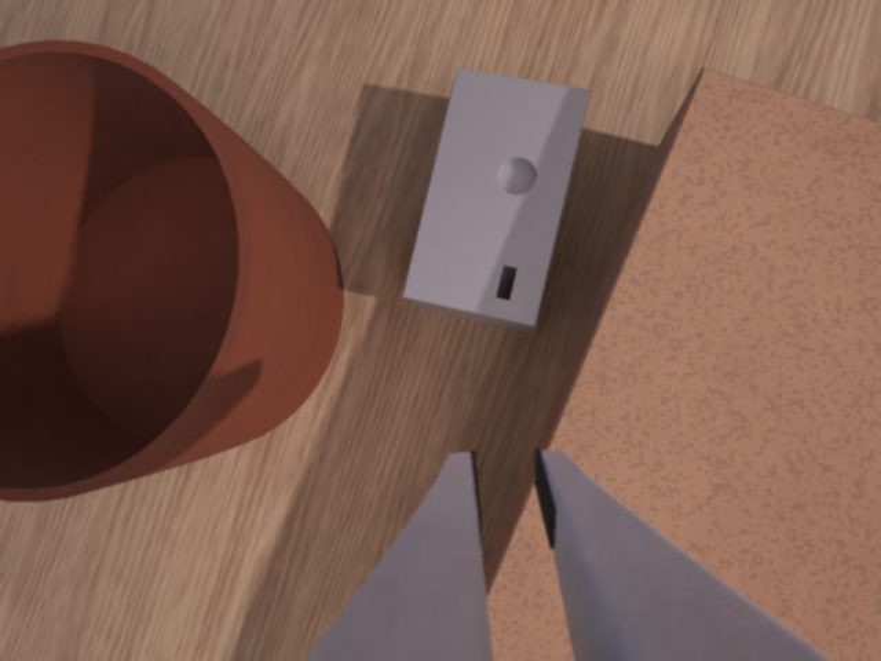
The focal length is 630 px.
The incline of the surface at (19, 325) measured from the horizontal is 88°.
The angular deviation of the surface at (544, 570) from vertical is 90°.
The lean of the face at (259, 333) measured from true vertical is 0°.
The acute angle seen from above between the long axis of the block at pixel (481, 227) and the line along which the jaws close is 75°.
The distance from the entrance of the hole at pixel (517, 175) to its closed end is 0.6 cm.
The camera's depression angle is 81°.
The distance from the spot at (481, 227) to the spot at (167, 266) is 13.5 cm.
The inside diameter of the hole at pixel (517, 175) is 1.3 cm.
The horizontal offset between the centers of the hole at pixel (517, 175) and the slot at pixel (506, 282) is 3.7 cm.
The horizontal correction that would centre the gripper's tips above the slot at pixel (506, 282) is 4.7 cm.
